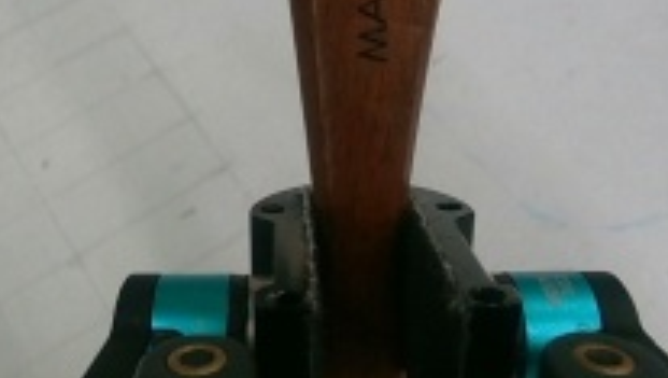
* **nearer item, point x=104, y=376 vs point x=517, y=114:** point x=104, y=376
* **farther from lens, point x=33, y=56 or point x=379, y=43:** point x=33, y=56
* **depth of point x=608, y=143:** 20.7 centimeters
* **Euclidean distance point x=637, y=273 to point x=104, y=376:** 15.5 centimeters
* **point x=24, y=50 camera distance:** 21.1 centimeters
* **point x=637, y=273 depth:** 18.9 centimeters
